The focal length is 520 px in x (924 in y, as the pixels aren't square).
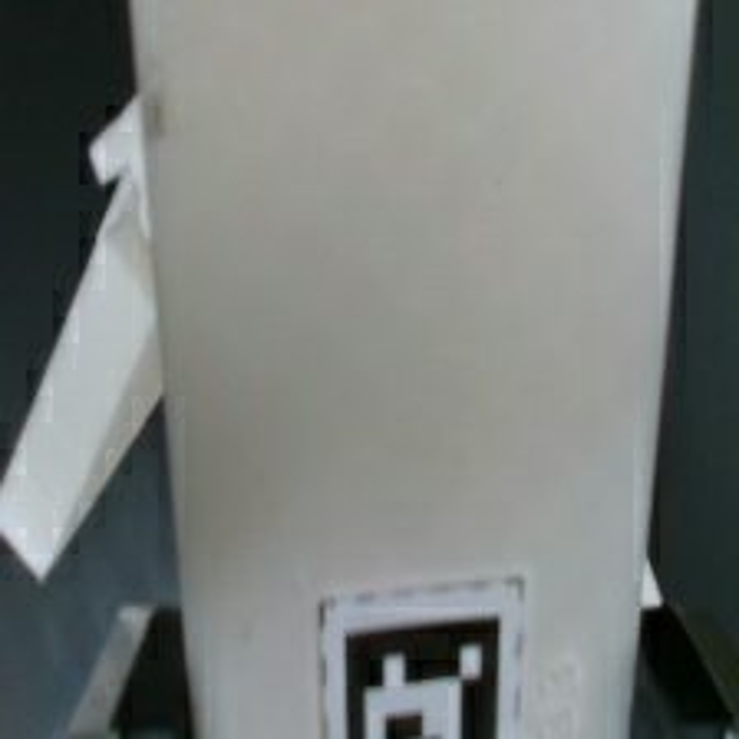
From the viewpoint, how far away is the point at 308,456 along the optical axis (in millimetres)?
62

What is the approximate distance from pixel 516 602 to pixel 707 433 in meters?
0.219

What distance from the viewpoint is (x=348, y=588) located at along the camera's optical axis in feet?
0.214

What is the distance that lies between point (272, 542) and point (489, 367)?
0.029 m

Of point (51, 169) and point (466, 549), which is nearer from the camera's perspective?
point (466, 549)

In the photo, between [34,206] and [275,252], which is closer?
[275,252]

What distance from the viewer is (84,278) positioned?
0.756 feet

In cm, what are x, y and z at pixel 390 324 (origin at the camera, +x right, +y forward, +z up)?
(0.2, 5.9, 0.2)

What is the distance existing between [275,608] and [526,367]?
35 millimetres

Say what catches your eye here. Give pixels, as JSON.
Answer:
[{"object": "slanted white panel", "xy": [94, 381]}, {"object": "tag", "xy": [423, 677]}]

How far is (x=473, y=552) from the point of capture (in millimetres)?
65

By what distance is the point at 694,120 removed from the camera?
21.6 cm

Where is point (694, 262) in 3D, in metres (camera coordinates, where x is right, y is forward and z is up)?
(0.138, 0.226, 0.025)

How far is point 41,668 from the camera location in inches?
10.49

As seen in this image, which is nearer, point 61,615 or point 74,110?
point 74,110

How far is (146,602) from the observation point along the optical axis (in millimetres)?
259

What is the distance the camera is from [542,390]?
0.202 ft

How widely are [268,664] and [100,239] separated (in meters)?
0.199
